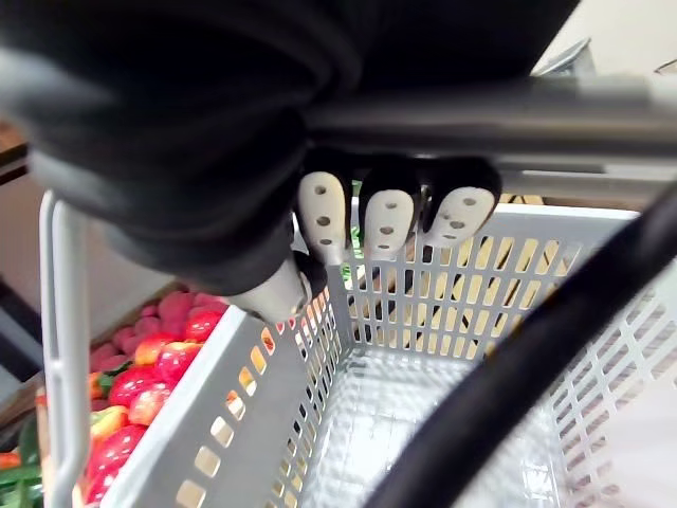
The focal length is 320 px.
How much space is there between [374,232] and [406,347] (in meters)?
0.273

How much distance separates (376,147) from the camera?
7.6cm

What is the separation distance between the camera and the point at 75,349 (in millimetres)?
98

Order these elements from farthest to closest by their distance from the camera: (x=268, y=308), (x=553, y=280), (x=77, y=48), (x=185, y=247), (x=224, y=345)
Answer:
1. (x=553, y=280)
2. (x=224, y=345)
3. (x=268, y=308)
4. (x=185, y=247)
5. (x=77, y=48)

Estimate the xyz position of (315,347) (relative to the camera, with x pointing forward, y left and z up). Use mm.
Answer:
(281, 13, -71)

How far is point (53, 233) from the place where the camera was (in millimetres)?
86

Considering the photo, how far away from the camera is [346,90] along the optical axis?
0.069 meters

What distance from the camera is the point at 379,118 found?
72 millimetres

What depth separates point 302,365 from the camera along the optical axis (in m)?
0.254

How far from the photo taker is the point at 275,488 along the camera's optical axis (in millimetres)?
232

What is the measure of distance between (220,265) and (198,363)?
0.116 m

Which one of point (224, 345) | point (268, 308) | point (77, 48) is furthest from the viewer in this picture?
point (224, 345)

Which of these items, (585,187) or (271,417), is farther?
(271,417)

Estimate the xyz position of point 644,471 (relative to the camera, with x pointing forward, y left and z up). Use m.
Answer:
(0.179, -0.182, -0.119)

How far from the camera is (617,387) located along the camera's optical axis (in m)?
0.214

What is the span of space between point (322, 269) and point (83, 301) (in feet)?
0.248

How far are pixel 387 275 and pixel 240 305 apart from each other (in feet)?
0.746

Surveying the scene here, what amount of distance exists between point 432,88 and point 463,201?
0.027m

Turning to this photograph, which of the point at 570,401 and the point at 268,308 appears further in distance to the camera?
the point at 570,401

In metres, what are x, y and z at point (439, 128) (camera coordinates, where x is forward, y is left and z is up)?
(0.070, -0.024, 0.030)

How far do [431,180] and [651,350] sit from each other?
0.693ft

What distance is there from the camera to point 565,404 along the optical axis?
26.9cm

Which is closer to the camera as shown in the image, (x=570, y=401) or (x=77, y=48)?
(x=77, y=48)
